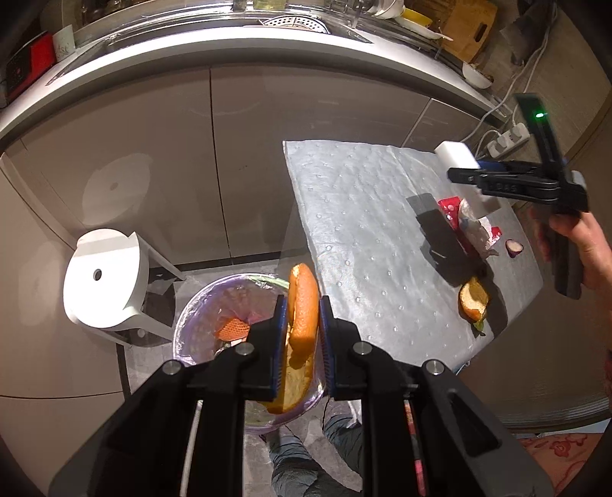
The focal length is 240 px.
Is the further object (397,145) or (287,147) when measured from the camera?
(397,145)

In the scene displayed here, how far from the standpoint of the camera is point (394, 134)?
0.48 meters

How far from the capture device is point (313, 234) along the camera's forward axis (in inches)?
11.16

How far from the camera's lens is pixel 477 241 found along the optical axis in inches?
12.16

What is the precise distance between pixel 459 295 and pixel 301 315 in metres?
0.29

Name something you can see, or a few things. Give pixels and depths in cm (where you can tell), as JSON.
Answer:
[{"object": "block", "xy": [456, 155], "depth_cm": 22.8}, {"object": "lined trash bin", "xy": [202, 306], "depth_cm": 37.3}, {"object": "white stool", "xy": [103, 283], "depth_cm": 44.1}, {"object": "orange peel", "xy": [302, 306], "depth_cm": 10.9}, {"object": "small dark scrap", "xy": [512, 247]}, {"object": "mat", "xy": [363, 213], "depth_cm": 31.0}]

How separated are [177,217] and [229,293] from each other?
12.68 inches

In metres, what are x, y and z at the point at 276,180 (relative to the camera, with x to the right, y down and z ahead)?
(-0.061, -0.170, 0.564)

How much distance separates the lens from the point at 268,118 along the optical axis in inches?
15.45

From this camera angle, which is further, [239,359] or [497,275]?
[497,275]

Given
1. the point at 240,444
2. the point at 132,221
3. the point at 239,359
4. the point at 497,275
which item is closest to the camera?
the point at 240,444

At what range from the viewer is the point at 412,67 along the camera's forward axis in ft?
1.02

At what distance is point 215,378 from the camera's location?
0.200ft

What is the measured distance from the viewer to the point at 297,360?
101mm

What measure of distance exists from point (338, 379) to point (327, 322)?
31 millimetres

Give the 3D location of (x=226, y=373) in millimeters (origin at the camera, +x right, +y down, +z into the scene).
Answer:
(-24, 39, 63)

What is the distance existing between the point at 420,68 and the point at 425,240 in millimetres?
370

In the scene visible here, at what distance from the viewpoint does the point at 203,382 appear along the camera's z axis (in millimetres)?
65
